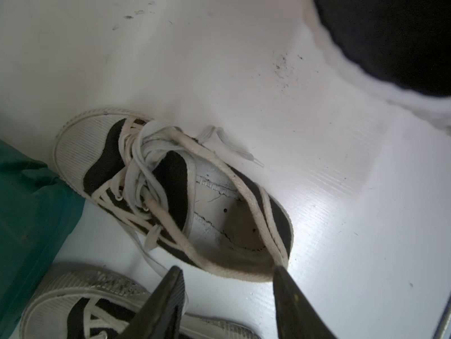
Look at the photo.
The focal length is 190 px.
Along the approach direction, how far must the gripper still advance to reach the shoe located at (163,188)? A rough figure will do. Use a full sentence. Ignoring sideways offset, the shoe located at (163,188) is ahead of the fingertips along the approach axis by 6 centimeters.
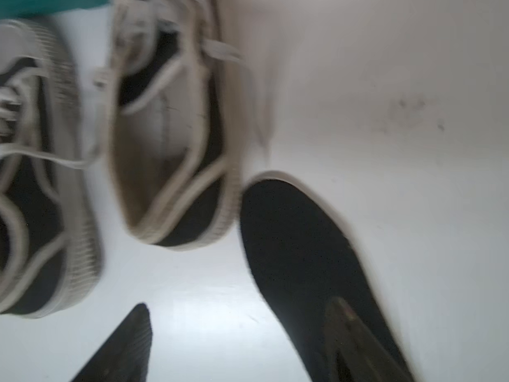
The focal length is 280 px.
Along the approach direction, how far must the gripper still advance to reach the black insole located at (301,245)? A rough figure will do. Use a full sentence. Ignoring sideways offset, the black insole located at (301,245) is ahead of the fingertips along the approach axis by 11 centimeters.
